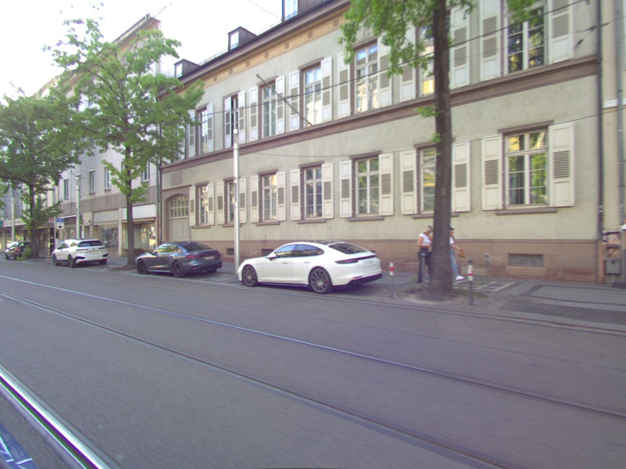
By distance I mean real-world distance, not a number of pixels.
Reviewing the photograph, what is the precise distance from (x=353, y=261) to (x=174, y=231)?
1862cm

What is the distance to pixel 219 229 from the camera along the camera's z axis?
871 inches

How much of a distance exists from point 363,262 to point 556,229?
6031 millimetres

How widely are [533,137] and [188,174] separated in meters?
18.7

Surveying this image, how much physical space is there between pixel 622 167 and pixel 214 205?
18217 mm

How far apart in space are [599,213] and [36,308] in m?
14.5

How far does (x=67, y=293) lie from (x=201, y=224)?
501 inches

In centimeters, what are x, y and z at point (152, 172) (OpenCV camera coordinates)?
(-1123, -420, 2689)

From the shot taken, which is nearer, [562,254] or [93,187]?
[562,254]

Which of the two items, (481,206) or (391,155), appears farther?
(391,155)

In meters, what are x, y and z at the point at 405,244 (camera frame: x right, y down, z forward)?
(3.45, 0.37, 14.65)

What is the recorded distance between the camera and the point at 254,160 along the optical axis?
20.1m

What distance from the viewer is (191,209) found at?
78.1 feet

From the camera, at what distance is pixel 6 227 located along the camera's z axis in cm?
4573

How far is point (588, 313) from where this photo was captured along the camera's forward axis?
749 centimetres

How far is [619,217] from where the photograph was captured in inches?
423

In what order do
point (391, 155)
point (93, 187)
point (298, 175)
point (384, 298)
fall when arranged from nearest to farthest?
1. point (384, 298)
2. point (391, 155)
3. point (298, 175)
4. point (93, 187)

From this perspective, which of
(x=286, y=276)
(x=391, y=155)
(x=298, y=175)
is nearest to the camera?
(x=286, y=276)

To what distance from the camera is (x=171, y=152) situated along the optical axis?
25.6 meters

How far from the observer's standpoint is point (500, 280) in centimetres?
1217

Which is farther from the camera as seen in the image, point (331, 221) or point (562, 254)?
point (331, 221)

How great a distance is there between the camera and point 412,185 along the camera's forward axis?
47.4ft

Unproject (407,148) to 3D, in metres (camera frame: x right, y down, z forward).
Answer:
(3.52, -3.13, 14.66)
